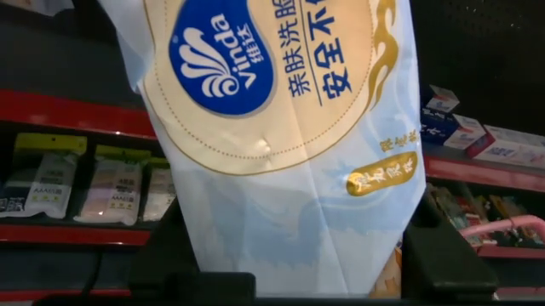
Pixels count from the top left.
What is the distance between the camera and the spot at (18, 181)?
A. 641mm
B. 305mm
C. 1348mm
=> A
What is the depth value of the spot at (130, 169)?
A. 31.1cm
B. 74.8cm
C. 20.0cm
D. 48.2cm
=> B
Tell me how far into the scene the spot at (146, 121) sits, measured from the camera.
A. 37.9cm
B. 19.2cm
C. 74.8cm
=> A
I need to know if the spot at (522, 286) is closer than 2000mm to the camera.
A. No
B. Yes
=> B
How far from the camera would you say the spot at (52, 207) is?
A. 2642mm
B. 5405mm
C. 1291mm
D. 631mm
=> D
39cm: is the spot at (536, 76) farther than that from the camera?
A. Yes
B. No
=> A
